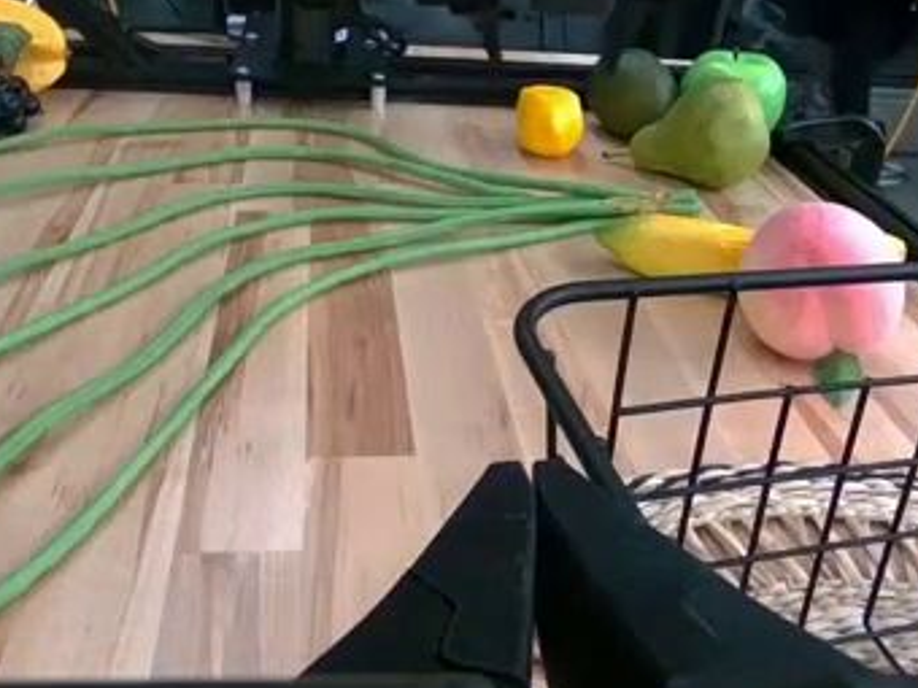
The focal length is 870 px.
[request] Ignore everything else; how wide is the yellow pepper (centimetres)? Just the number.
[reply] 5.2
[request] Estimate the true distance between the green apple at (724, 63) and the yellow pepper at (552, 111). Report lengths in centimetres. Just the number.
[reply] 14.6
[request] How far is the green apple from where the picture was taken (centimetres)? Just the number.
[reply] 66.2
